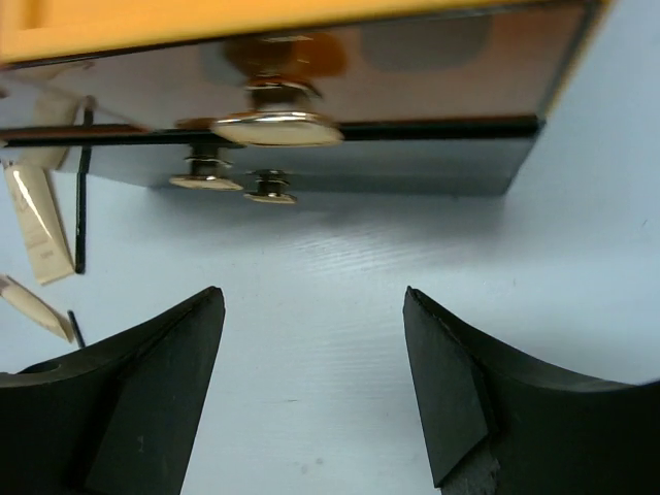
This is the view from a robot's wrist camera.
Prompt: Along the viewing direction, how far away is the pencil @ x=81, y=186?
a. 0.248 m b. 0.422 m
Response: b

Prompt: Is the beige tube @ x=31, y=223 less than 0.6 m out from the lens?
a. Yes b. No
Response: a

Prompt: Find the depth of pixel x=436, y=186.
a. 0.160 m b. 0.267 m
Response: b

